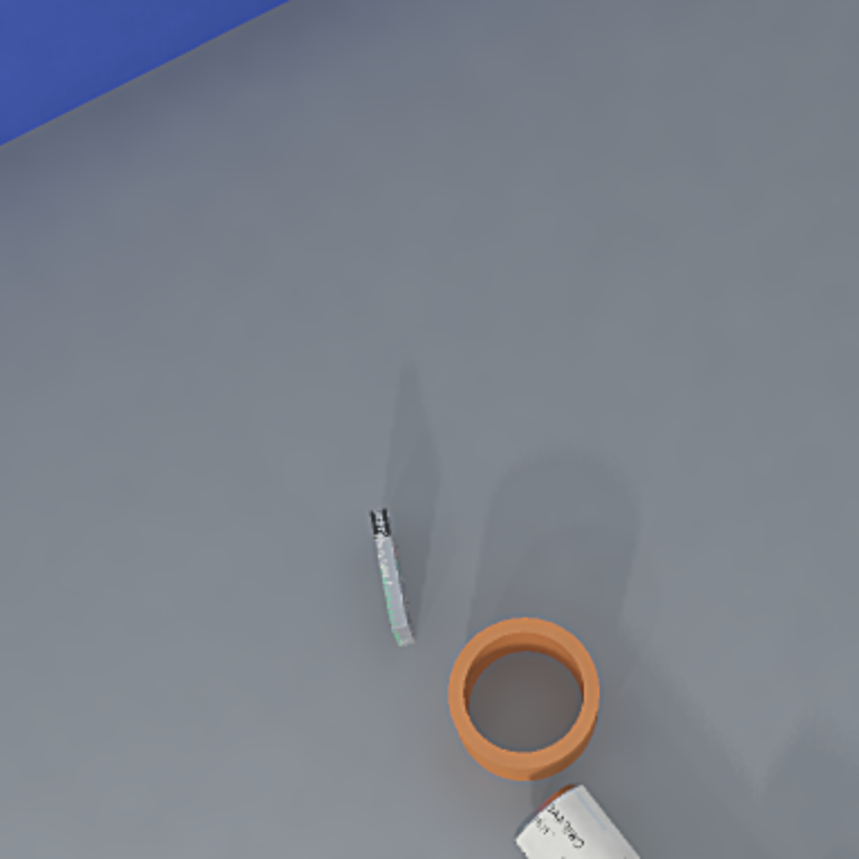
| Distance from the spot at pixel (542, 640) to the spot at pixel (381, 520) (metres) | 0.14m |
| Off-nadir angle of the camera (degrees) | 25° |
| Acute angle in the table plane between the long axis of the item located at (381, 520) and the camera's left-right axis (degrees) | 79° |
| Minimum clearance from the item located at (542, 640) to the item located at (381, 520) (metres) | 0.04m |
